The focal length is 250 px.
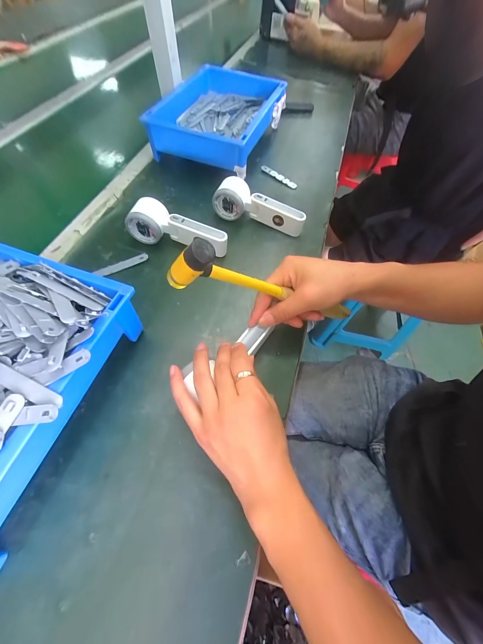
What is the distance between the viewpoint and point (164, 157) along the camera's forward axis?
21.65 inches

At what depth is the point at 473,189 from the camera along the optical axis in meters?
0.532

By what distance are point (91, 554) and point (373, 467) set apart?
37.6cm

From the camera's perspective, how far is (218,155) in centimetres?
49.3

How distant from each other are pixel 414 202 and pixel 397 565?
0.725 meters

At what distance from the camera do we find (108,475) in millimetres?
278

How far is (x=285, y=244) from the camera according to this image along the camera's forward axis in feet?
1.522

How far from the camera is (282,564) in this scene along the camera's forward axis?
0.212 metres

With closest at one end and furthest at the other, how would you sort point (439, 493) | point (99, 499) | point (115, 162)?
point (99, 499)
point (439, 493)
point (115, 162)

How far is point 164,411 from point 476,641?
445 millimetres

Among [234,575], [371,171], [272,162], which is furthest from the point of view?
[371,171]

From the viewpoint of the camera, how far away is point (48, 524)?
10.10 inches

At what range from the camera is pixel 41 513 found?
0.849 ft

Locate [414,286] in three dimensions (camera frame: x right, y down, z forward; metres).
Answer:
(0.221, -0.045, 0.323)

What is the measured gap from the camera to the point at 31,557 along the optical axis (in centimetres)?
24.5

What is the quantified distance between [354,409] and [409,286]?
0.216 meters

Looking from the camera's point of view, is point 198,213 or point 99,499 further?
point 198,213

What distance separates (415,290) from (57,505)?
1.572 ft

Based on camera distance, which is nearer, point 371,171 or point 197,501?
point 197,501

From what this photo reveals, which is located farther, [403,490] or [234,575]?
[403,490]

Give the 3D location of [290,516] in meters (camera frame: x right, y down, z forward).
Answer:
(0.043, 0.172, 0.224)

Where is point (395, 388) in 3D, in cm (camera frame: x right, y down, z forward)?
(26.2, 11.2, 43.0)

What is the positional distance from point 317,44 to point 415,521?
1.451 metres
